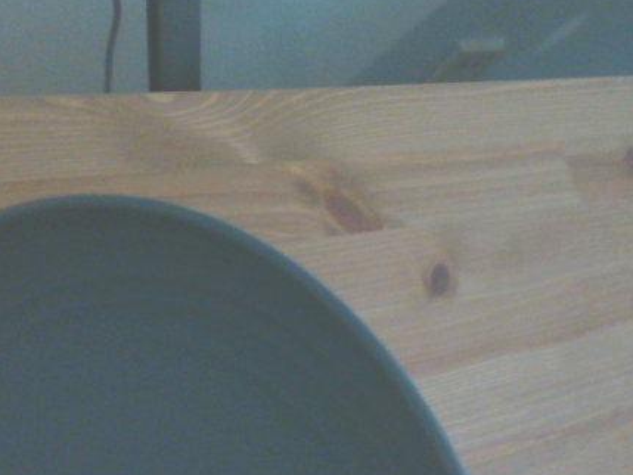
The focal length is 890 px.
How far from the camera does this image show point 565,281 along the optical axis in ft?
1.678

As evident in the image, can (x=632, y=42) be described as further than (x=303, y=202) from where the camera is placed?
Yes

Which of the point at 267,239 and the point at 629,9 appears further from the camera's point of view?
the point at 629,9

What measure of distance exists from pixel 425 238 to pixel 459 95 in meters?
0.103

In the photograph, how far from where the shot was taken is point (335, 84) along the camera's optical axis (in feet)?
3.435

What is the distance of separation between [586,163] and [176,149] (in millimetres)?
267

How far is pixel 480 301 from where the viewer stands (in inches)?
18.80

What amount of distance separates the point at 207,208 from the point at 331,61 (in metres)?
0.601

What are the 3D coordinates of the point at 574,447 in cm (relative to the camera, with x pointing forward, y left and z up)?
(46.5, -13.6, -11.1)

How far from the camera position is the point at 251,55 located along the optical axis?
3.070ft

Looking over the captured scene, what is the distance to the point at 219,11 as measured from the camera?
0.854 metres

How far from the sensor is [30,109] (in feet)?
1.341

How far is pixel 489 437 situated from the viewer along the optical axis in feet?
1.456

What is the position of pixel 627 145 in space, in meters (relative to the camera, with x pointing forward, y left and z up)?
(0.582, -0.201, 0.059)

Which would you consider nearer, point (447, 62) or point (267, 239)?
point (267, 239)

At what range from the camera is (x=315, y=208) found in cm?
45.5

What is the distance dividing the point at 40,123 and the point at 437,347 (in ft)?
0.719

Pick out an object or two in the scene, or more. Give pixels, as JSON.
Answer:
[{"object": "plate", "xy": [137, 440]}]
